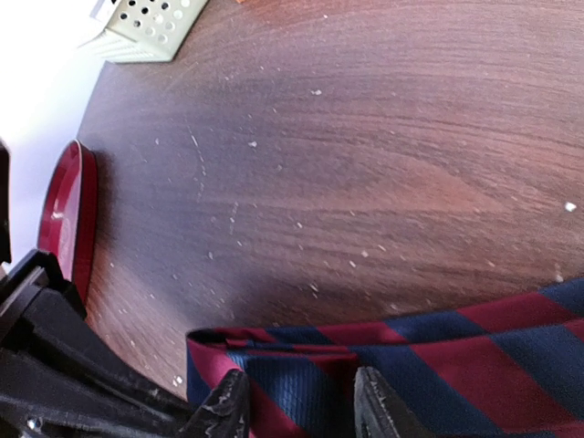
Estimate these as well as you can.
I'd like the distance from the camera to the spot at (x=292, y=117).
The camera is 162 mm from the spot at (x=292, y=117).

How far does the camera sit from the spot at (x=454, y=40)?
I'd estimate 116 mm.

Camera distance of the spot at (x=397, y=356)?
That's 101 mm.

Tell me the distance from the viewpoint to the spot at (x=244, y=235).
The depth is 166 mm.

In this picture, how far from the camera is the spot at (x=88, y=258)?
291 mm or so.

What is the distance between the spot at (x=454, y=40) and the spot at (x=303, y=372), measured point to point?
Best guess: 153 mm.

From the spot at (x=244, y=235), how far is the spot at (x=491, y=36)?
Somewhere around 161 mm.

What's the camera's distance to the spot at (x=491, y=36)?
The depth is 105 mm.

